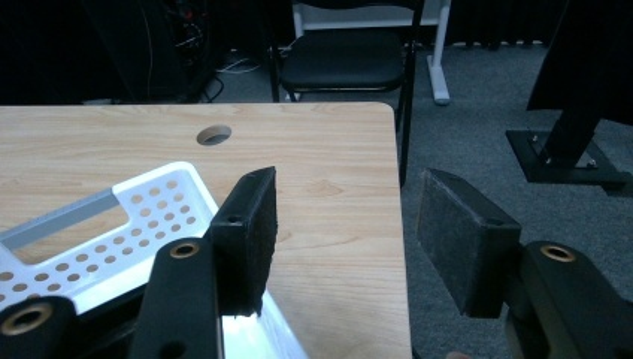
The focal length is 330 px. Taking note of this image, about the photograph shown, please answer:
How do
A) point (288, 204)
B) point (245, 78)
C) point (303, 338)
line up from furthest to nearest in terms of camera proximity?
point (245, 78) > point (288, 204) > point (303, 338)

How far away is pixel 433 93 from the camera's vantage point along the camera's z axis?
70.14 inches

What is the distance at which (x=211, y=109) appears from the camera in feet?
1.682

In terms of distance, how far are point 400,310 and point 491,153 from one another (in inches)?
54.41

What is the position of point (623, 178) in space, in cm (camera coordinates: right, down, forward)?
(117.0, -0.1, 122.8)

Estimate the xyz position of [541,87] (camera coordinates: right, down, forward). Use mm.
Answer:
(775, -315, 1108)

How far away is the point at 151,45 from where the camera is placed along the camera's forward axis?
1.562 metres

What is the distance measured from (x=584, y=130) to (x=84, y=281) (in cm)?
149.2

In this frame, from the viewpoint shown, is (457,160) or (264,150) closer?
(264,150)

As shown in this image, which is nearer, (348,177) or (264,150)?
(348,177)

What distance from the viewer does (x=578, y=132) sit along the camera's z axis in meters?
1.172

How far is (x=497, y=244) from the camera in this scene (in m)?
0.071

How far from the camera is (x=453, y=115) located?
65.17 inches

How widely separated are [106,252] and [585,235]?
136.7 centimetres

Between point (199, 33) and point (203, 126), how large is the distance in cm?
181.2

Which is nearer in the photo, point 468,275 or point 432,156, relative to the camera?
point 468,275

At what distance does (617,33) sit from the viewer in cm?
93.0

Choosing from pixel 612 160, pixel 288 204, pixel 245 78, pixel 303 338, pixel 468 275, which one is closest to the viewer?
pixel 468 275

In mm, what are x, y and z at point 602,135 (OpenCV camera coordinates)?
(1273, -194, 1432)

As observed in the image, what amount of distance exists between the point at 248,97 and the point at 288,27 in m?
0.652

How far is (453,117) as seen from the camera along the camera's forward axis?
1648mm

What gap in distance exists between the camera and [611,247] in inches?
41.35

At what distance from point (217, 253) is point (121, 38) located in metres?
1.807
